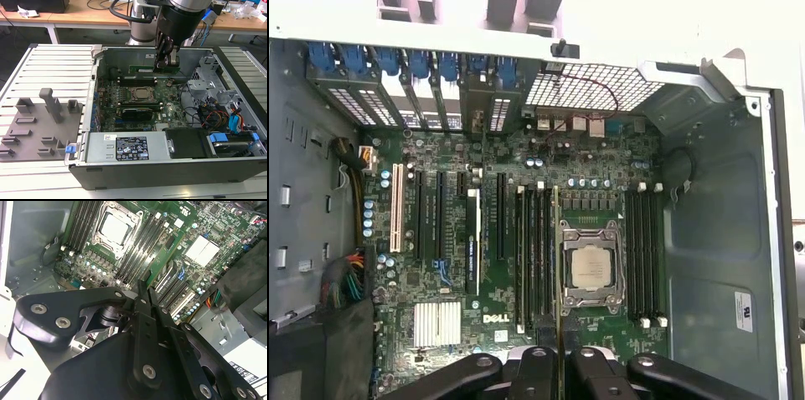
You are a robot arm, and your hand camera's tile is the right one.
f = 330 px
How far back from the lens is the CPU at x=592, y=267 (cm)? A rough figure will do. Depth: 35 cm.
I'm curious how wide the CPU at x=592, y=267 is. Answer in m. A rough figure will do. 0.04 m, roughly.
